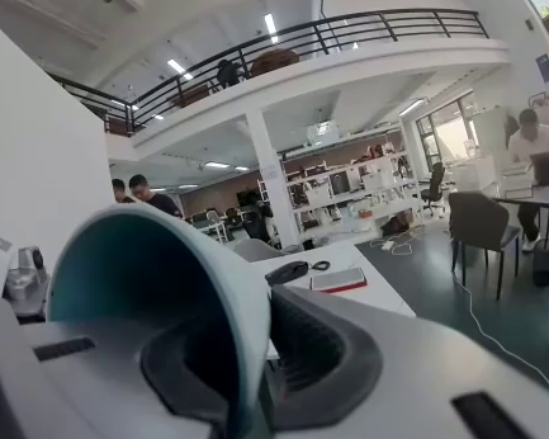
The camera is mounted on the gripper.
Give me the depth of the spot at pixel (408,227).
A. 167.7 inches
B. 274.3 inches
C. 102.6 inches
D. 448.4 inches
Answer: C.
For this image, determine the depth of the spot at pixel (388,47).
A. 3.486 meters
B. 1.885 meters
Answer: B.
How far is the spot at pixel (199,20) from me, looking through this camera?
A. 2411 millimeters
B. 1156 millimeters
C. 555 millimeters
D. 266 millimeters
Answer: A.
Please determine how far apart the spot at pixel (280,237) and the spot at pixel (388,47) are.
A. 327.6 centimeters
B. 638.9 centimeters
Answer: A.
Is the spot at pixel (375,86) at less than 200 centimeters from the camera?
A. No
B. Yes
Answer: A.
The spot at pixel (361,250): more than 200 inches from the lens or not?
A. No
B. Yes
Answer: A.
